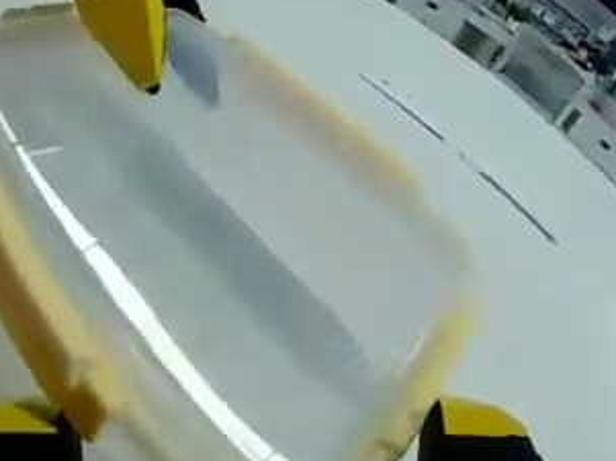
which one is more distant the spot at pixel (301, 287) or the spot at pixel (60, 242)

spot at pixel (301, 287)

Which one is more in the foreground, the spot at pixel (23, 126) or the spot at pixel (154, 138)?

spot at pixel (23, 126)

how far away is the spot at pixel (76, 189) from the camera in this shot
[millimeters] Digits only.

193

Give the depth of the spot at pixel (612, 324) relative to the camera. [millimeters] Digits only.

372

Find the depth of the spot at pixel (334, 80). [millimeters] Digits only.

435

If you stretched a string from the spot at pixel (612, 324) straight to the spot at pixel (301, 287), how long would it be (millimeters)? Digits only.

374

